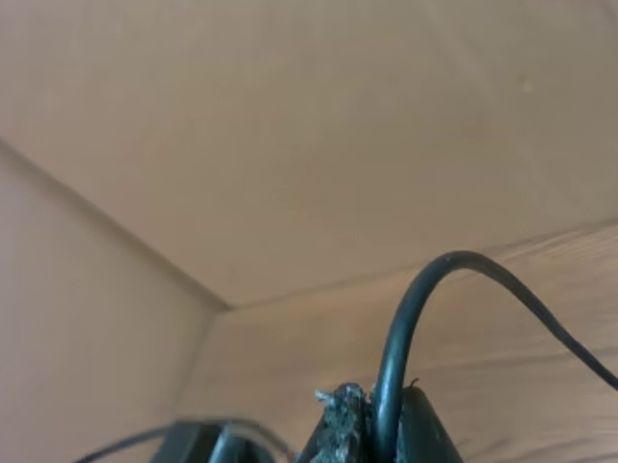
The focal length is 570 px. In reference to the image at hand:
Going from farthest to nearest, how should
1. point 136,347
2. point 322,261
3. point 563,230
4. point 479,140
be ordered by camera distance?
point 136,347 → point 322,261 → point 563,230 → point 479,140

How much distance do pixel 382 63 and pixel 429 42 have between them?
57 mm

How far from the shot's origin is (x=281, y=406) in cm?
87.0

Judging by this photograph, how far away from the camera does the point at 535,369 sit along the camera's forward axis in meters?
0.597

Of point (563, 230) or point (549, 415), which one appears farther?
point (563, 230)

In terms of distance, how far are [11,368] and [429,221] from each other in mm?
659

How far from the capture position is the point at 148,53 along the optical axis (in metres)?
0.664

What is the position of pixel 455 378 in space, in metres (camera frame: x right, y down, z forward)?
(0.177, 0.177, 0.669)

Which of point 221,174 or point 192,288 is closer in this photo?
point 221,174

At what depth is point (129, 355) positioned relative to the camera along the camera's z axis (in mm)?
1054

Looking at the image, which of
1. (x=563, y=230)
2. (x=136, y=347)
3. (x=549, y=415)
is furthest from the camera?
(x=136, y=347)

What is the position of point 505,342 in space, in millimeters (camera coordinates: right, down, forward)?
(232, 131, 645)

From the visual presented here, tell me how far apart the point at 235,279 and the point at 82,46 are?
0.475 m

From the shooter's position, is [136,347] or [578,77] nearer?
[578,77]

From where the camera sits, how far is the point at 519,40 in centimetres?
49.3

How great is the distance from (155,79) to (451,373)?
50.1cm

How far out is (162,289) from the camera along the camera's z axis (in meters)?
1.128

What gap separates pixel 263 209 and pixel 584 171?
0.445 metres

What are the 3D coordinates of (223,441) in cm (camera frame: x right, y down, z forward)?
(-5.5, 14.0, 39.5)

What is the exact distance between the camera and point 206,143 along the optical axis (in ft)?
2.488

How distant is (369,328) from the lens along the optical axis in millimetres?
829

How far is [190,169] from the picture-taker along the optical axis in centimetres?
81.6

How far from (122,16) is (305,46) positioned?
8.17 inches
